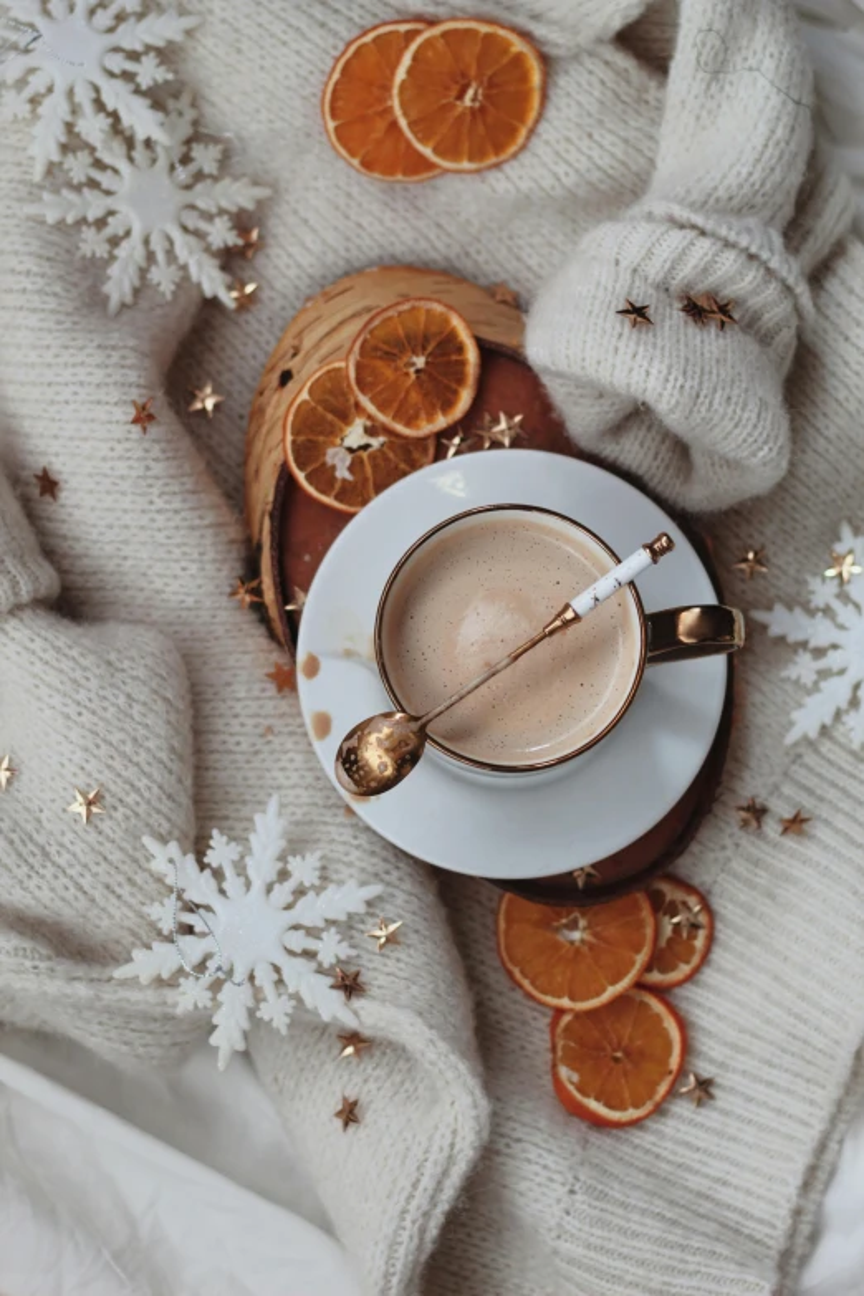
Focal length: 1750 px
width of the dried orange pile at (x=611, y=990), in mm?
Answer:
83 mm.
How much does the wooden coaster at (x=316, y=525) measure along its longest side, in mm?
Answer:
241 mm.
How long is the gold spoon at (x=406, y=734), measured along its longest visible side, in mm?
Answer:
130 mm.
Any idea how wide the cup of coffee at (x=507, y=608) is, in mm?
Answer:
88 mm.
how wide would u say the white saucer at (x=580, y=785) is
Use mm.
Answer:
147 mm.
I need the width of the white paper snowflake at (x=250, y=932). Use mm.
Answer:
91 mm.
